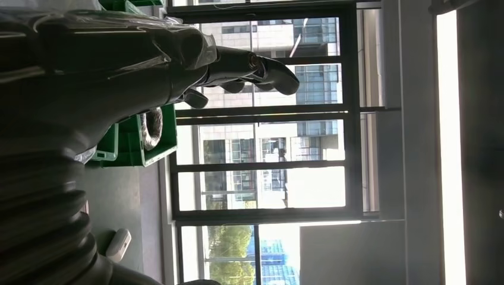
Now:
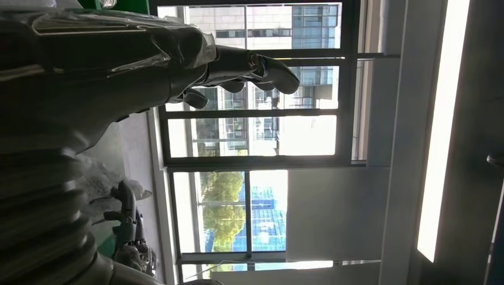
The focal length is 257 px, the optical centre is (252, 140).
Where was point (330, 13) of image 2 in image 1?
[330, 70]
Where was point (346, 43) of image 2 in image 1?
[347, 96]
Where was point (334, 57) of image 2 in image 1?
[337, 111]
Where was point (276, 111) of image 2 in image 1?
[284, 163]
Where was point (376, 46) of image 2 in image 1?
[377, 100]
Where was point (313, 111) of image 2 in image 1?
[320, 163]
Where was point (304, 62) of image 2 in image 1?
[308, 115]
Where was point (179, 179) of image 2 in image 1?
[187, 233]
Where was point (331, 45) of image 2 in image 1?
[334, 97]
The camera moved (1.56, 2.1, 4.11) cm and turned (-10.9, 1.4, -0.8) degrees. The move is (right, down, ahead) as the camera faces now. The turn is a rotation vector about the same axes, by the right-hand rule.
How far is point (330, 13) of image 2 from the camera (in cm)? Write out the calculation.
Same point in image 1: (330, 70)
Lens distortion: small
With the camera's turn undone = (330, 70) rotated by (10.9, -1.4, 0.8) degrees = (330, 16)
Disparity in y = 16 - 13 = 3 px, too small to triangulate
Depth by eye ≈ 205.4 cm
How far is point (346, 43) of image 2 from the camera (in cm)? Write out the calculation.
Same point in image 1: (347, 96)
Lens distortion: small
With the camera's turn undone = (347, 96) rotated by (10.9, -1.4, 0.8) degrees = (346, 45)
Disparity in y = 45 - 43 = 2 px, too small to triangulate
Depth by eye ≈ 208.2 cm
